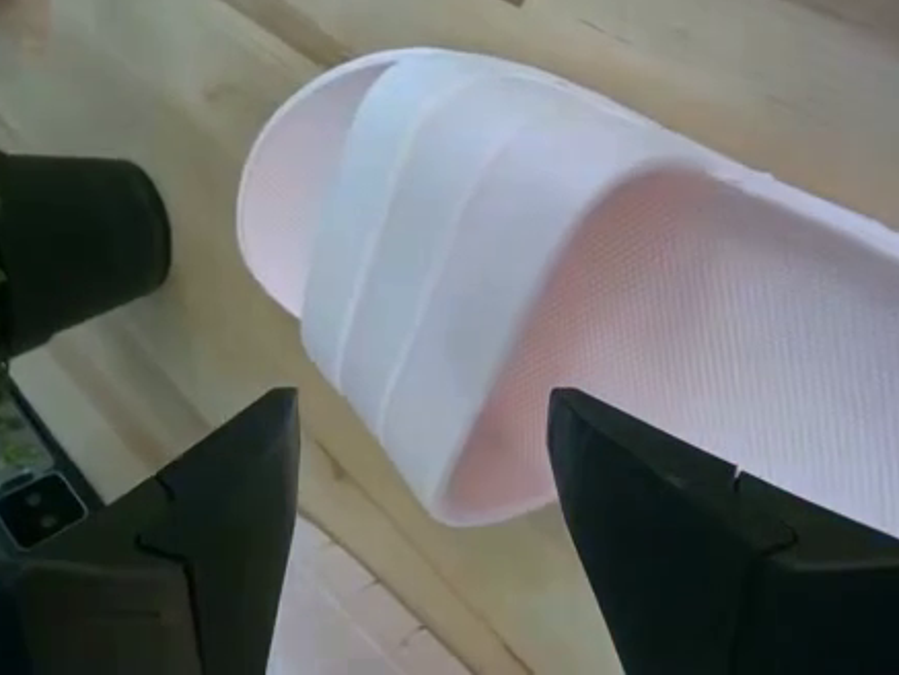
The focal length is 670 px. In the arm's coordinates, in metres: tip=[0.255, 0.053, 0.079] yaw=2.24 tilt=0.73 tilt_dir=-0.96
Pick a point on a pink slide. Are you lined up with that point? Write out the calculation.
Pink slide: pixel (511, 245)
Going straight down, the gripper lands at: (630, 303)
Error right in the picture: about -0.006 m
Error up in the picture: about 0.021 m
Picture right, in the arm's axes = (cos(yaw), sin(yaw)) = (cos(2.24), sin(2.24)) = (-0.620, 0.784)
Picture up, in the arm's axes = (-sin(yaw), cos(yaw)) = (-0.784, -0.620)
Move = error right * picture right + error up * picture up = -0.006 * (-0.620, 0.784) + 0.021 * (-0.784, -0.620) = (-0.013, -0.018) m
New position = tip + move = (0.255, 0.053) + (-0.013, -0.018) = (0.242, 0.035) m
Distance to move = sqrt((-0.013)^2 + (-0.018)^2) = 0.022 m
Lined up (within 0.02 m)? 0.022 >= 0.02, so no
